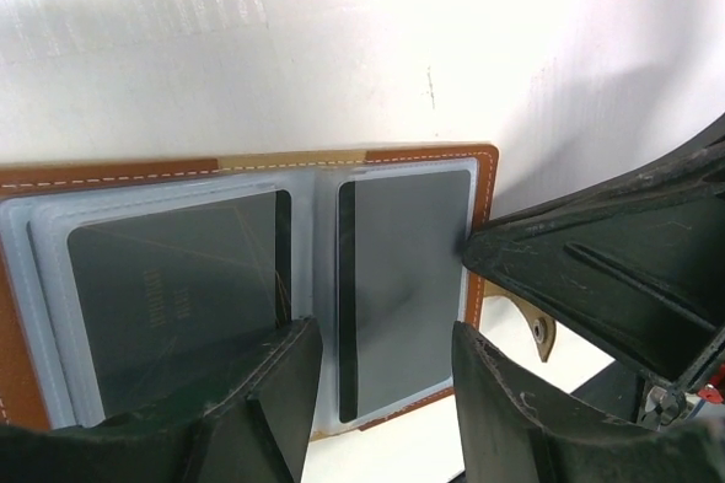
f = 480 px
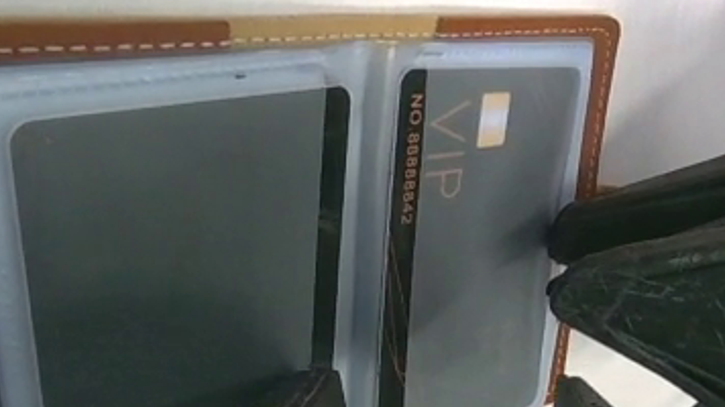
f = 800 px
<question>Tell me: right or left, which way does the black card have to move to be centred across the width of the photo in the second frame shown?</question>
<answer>Left.</answer>
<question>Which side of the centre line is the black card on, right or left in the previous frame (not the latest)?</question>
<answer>Left.</answer>
